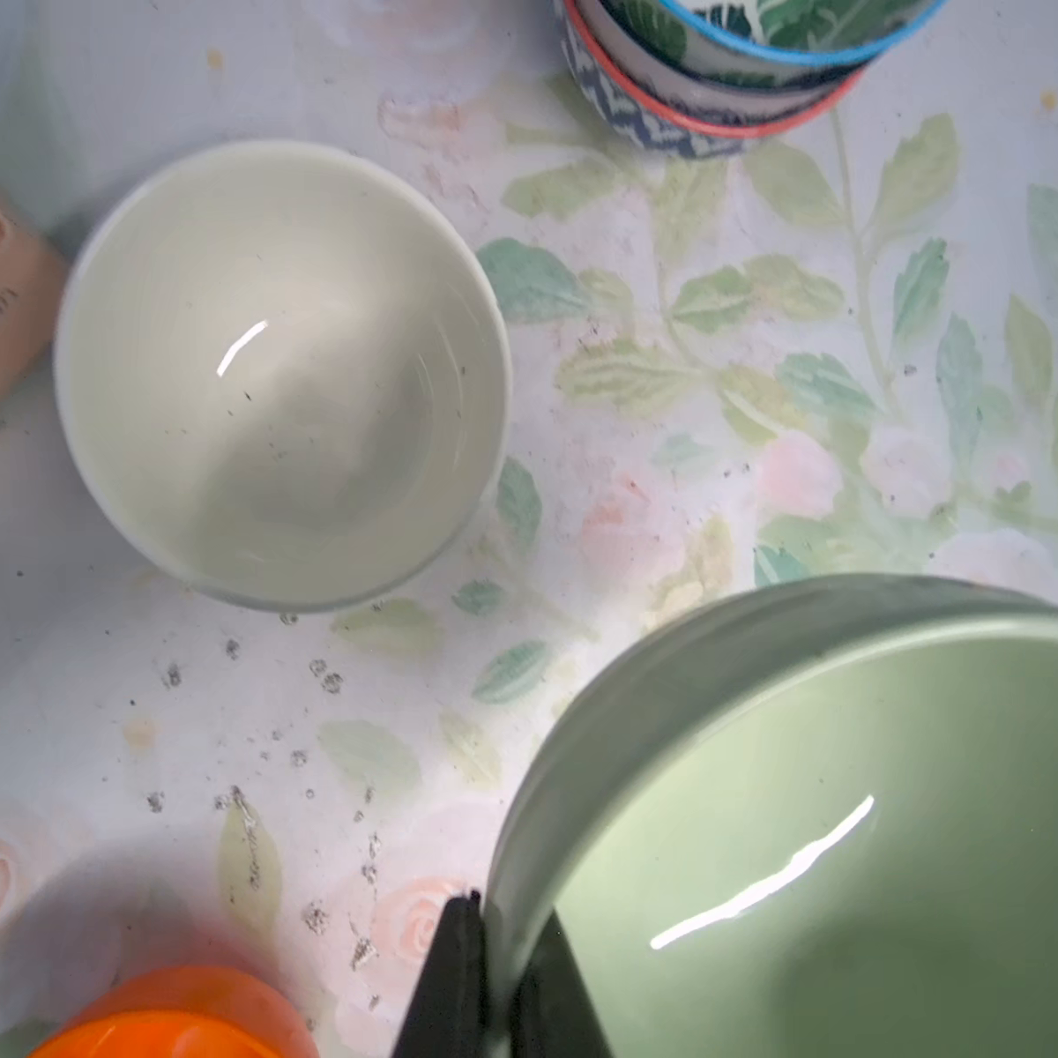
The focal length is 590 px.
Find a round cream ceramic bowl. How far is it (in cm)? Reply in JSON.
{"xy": [285, 361], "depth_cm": 19.7}
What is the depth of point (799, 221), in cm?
24.7
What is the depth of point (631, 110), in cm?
19.0
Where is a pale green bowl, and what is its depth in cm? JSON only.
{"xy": [902, 813], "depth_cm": 11.5}
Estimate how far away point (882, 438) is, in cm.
25.6
